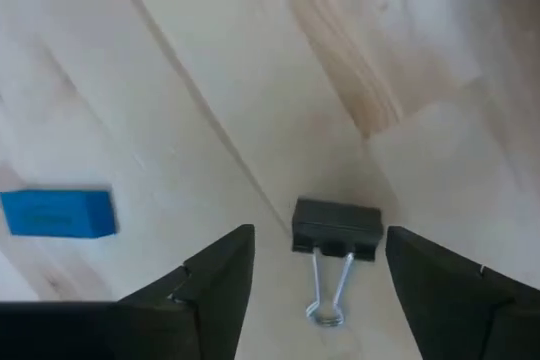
The physical length of the blue rectangular eraser comes to roughly 2 in.
The small black binder clip is at a depth of 5 in.
Looking through the camera, the blue rectangular eraser is about 6 in away.
